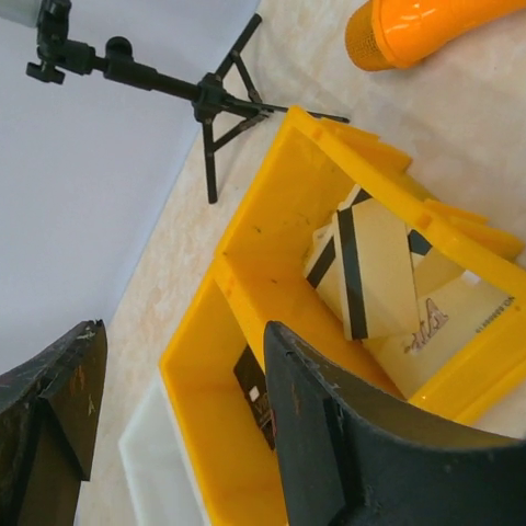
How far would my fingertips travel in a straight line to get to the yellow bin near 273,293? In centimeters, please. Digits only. 18.0
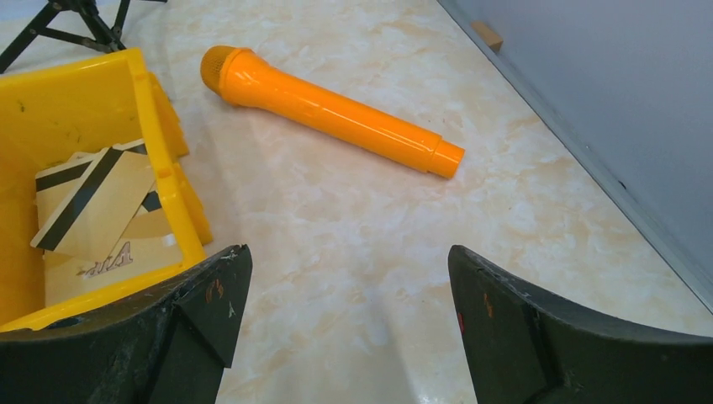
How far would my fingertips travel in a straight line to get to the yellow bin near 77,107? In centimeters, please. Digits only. 24.2
